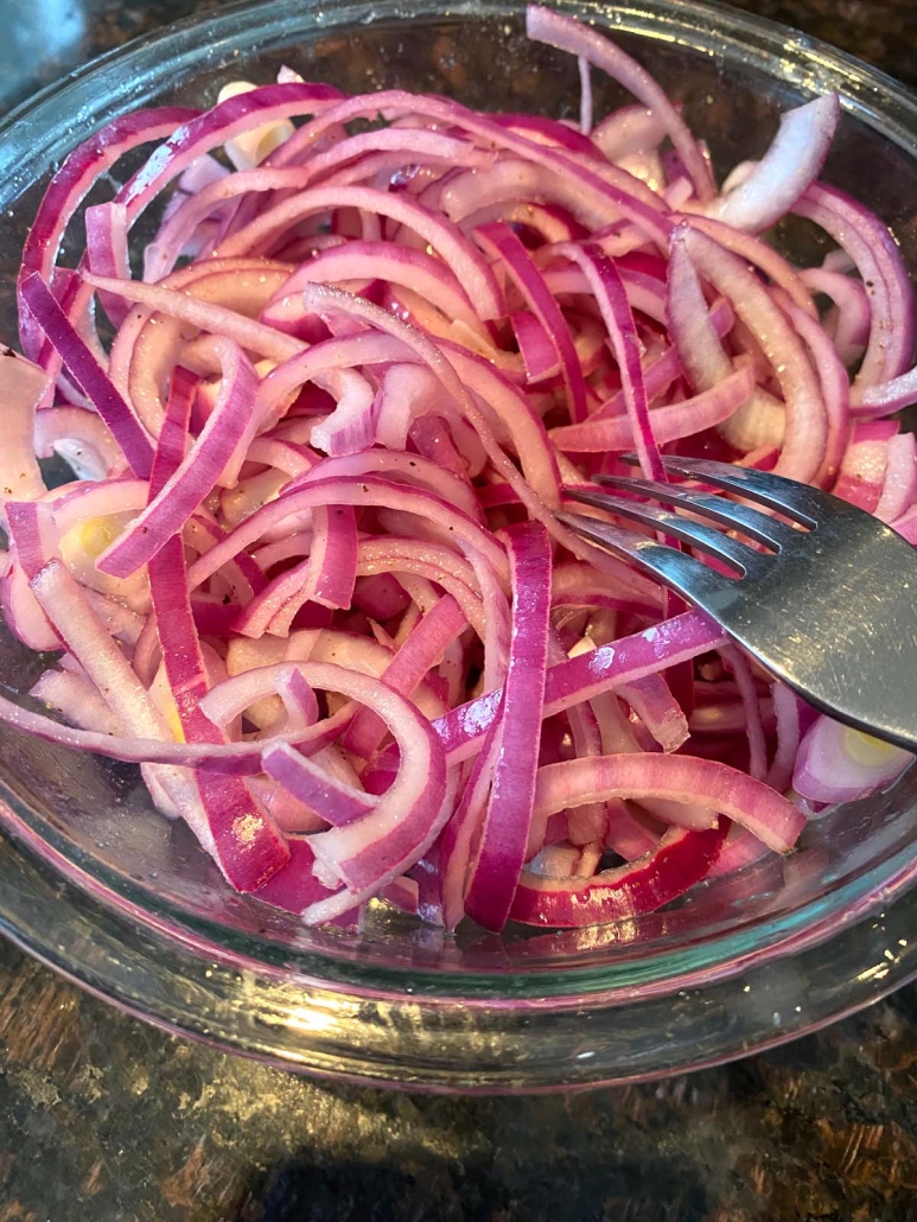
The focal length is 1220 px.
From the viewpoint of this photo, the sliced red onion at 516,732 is 18.9 centimeters away.
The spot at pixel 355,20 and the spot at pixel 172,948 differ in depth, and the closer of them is the spot at pixel 172,948.
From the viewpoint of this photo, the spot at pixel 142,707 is 20.1 centimeters away.
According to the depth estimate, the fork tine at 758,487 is 20.7 centimeters from the camera.
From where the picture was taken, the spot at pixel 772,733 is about 21.9 centimeters away.
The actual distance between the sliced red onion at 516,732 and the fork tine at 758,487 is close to 6.0 centimeters.
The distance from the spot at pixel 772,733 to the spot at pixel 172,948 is 10.9 centimeters.
